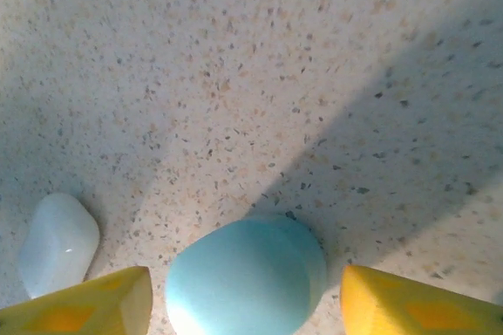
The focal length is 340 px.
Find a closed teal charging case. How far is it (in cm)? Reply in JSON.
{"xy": [244, 290], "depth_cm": 10.8}
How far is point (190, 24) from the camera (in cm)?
15.5
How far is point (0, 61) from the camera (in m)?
0.246
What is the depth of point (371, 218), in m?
0.114
